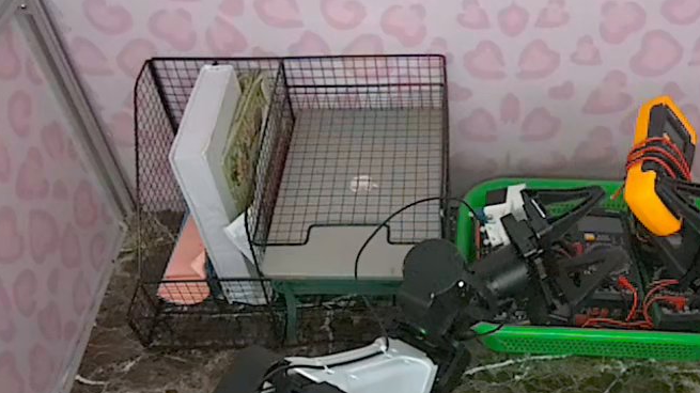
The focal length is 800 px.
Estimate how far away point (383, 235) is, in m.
0.905
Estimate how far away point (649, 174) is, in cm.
75.1
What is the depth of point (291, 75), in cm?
109.2
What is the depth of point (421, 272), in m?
0.729
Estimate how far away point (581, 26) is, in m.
1.044
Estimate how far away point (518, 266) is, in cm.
79.1
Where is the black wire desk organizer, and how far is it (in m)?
(279, 175), 1.053 m
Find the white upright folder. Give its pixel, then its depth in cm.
(217, 156), 95.7 cm
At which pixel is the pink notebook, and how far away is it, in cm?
(183, 283), 104.5 cm
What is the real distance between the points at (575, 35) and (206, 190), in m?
0.513
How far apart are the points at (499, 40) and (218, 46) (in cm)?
37.4
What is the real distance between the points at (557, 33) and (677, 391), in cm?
49.1
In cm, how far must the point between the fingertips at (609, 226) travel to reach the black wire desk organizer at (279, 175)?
46.4
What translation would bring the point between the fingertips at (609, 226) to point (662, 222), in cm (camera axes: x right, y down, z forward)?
3.8, -0.1, -6.3
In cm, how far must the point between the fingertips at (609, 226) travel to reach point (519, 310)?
21.7
